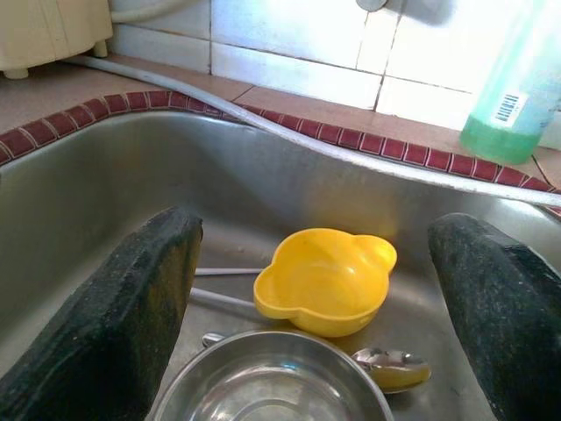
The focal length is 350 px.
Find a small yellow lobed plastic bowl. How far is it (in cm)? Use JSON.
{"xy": [324, 281], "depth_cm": 34.1}
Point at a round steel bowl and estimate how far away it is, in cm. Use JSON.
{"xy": [273, 386], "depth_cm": 28.4}
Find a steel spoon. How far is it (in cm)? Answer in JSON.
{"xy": [392, 363], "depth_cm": 29.4}
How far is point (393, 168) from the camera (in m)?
0.285
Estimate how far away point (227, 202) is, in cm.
37.2
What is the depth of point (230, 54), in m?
0.387
